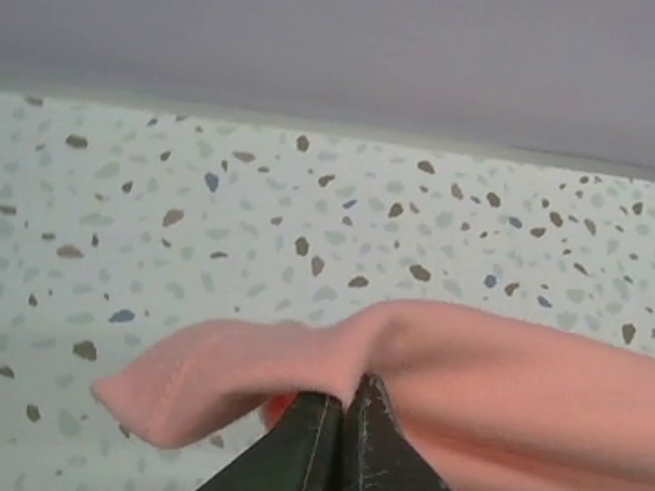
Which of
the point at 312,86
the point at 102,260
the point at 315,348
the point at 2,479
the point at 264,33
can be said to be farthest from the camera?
the point at 312,86

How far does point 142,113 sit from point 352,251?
238 mm

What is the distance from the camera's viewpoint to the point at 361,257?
655 mm

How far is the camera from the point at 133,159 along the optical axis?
659 mm

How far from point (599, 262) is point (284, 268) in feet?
1.075

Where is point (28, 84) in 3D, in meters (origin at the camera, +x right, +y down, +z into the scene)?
(-0.274, -0.148, 0.679)

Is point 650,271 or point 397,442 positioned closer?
point 397,442

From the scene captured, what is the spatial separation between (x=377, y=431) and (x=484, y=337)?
0.215 ft

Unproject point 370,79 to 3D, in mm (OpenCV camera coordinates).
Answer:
(43, -162, 696)

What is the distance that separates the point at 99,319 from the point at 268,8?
0.979 ft

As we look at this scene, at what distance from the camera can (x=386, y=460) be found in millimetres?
93

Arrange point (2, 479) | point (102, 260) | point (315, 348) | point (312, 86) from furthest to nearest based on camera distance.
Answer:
point (312, 86), point (102, 260), point (2, 479), point (315, 348)

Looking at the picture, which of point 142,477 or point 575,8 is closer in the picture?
point 142,477

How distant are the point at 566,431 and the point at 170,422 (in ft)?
0.320

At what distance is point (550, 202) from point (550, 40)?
0.172 m

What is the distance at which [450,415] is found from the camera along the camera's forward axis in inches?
6.33

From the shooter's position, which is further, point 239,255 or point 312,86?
point 312,86

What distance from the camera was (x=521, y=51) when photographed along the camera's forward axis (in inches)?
26.24

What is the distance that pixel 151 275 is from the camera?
1.980ft

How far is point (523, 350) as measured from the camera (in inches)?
6.52

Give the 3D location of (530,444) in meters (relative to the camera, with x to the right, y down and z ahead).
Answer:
(0.050, 0.049, 0.168)

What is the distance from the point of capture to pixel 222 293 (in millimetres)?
608

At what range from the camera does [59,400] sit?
1.756 feet
